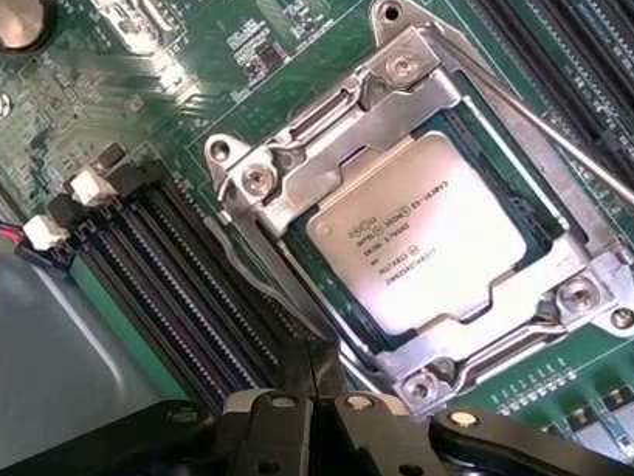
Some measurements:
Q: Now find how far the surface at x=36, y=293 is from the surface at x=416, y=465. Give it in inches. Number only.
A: 5
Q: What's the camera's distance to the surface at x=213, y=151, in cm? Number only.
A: 16
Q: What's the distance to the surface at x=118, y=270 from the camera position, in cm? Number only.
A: 18
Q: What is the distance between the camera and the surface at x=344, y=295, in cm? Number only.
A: 16
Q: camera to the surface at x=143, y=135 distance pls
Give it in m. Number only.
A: 0.17
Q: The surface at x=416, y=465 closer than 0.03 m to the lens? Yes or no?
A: no
